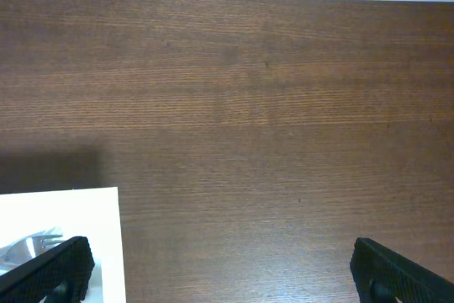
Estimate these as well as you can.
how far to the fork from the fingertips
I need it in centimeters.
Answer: 28.1
